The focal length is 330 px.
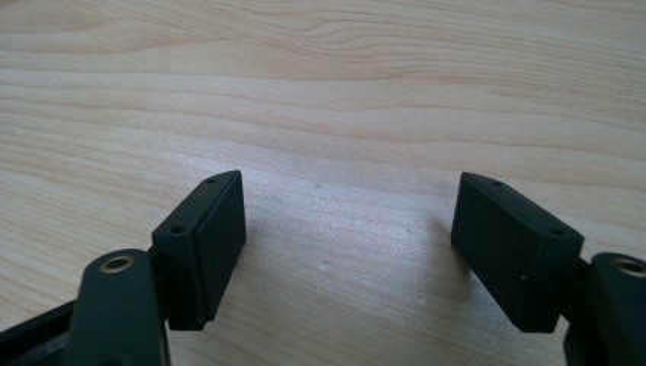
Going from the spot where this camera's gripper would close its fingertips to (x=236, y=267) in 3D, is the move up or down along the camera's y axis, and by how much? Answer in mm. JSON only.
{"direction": "down", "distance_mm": 19}

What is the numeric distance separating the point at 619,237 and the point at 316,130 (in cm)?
10.7

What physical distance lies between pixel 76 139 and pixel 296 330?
0.349ft

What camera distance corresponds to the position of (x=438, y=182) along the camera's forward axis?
11.6 cm

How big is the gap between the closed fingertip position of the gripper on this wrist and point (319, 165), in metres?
0.017

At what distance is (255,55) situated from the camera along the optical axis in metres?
0.144

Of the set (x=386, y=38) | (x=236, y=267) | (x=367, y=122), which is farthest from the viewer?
(x=386, y=38)

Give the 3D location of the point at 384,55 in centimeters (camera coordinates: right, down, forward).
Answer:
(2.7, -5.5, 14.4)

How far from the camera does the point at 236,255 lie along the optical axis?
0.317ft

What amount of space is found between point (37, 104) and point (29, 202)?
45 millimetres

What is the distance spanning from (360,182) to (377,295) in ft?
0.124

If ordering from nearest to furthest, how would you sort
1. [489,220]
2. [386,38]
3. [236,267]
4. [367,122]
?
[489,220] → [236,267] → [367,122] → [386,38]

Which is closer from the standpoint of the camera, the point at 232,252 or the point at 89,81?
the point at 232,252

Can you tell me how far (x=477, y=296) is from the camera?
0.098m

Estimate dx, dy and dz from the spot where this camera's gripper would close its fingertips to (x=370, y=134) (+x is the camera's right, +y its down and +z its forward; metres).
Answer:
(0.009, -0.024, 0.012)

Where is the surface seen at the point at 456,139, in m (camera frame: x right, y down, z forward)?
(0.050, -0.016, 0.124)

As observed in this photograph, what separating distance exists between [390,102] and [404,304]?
0.250ft

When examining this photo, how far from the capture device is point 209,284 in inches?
2.70

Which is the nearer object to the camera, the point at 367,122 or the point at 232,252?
the point at 232,252

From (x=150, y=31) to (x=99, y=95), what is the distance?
40mm

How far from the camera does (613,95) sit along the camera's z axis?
5.34 inches

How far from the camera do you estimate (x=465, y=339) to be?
0.303 ft

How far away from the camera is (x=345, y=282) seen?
99mm

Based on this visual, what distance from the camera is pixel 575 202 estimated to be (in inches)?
4.44

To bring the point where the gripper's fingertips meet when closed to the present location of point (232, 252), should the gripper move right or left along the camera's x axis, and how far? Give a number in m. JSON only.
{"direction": "left", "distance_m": 0.032}

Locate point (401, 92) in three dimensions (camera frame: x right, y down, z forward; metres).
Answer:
(0.032, -0.037, 0.135)

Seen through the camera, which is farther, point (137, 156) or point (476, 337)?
point (137, 156)
